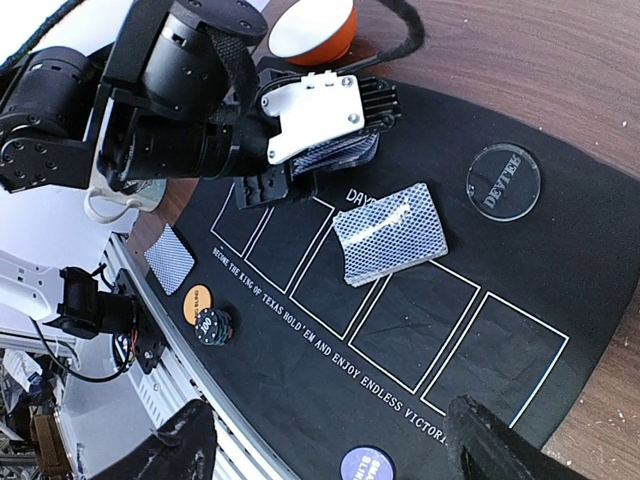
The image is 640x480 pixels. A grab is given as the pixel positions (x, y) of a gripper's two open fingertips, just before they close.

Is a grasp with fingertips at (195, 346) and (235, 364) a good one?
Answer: No

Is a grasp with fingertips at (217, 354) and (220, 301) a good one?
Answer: Yes

